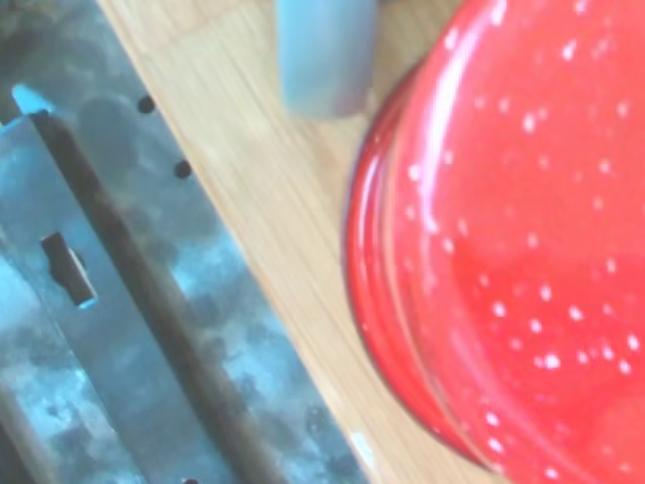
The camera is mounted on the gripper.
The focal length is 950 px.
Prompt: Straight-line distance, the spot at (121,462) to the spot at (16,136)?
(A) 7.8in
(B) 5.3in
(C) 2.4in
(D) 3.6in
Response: (D)

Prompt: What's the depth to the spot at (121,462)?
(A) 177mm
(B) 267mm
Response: (B)

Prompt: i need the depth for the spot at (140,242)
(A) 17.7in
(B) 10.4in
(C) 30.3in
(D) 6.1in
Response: (B)

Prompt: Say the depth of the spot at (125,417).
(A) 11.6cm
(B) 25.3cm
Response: (B)

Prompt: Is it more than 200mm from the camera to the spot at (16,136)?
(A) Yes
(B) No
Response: (A)

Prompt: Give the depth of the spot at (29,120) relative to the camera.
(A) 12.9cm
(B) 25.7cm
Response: (B)

